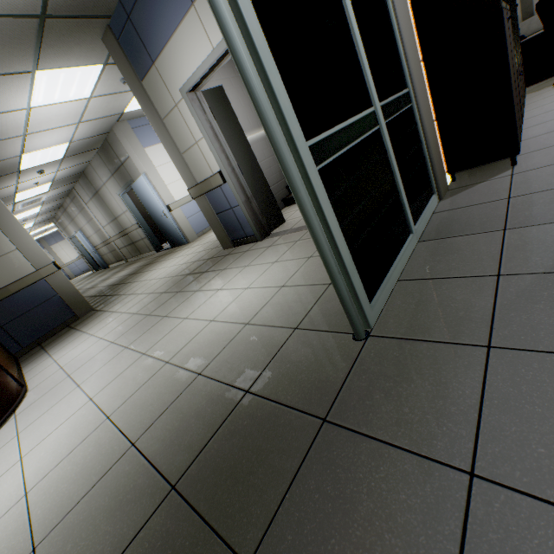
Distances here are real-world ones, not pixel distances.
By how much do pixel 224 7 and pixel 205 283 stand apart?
2.98m

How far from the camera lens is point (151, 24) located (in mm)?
3205

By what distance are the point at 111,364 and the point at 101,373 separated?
0.35 ft

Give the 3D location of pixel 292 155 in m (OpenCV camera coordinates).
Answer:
(0.06, -0.50, 1.14)

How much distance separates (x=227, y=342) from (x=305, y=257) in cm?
121

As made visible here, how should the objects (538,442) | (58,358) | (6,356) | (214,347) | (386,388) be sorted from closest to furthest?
1. (538,442)
2. (386,388)
3. (214,347)
4. (58,358)
5. (6,356)

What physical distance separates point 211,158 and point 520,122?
11.6 feet

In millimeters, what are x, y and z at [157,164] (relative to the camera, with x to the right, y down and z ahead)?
(-3144, -2984, 7316)

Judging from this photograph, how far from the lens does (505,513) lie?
26.9 inches

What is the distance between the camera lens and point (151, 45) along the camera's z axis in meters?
3.37

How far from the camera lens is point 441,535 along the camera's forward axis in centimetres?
70

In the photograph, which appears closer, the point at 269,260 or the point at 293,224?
the point at 269,260

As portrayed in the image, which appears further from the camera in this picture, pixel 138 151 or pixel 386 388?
pixel 138 151

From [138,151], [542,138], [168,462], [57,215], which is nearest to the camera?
[168,462]

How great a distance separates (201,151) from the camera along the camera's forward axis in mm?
3896

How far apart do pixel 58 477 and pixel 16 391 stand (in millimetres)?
2065

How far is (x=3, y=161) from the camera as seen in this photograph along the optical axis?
18.5 ft

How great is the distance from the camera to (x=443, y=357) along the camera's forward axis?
3.70ft

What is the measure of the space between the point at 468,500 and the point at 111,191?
10554 millimetres

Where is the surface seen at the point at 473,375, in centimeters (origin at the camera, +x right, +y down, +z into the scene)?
(72, 36, 101)

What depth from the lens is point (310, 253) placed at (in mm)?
2842

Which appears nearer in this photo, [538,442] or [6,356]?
[538,442]

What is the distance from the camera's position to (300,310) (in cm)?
196
